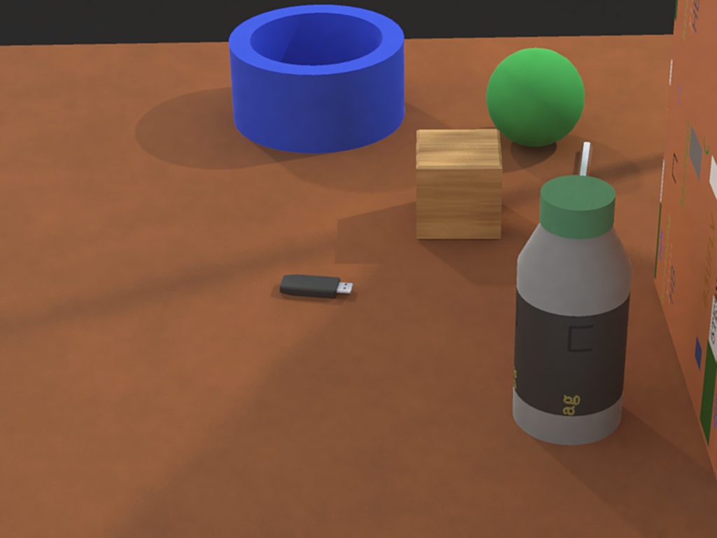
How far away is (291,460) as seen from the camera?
0.727 metres

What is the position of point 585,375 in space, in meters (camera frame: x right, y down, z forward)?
(0.094, 0.044, 0.715)

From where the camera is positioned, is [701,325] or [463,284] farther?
[463,284]

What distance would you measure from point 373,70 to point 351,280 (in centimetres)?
15.7

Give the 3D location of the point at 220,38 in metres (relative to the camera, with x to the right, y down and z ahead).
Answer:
(-0.119, -0.198, 1.487)

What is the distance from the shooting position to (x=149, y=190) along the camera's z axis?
3.072 feet

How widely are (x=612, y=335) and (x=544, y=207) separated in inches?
2.42

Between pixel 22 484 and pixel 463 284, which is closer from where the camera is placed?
pixel 22 484

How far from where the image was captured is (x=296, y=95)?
37.52 inches

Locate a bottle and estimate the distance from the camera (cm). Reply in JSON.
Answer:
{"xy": [571, 316], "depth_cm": 70.0}

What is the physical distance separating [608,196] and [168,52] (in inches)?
18.47

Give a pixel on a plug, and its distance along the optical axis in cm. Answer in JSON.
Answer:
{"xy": [314, 286], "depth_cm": 83.7}

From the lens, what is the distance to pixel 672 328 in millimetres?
798

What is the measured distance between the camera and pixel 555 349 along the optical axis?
71.0 centimetres

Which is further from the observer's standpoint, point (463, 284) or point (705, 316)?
point (463, 284)

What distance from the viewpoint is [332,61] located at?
1.036 meters

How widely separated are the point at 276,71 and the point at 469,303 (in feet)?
0.650

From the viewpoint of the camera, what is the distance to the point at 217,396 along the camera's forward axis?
2.522 feet

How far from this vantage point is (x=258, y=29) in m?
1.004
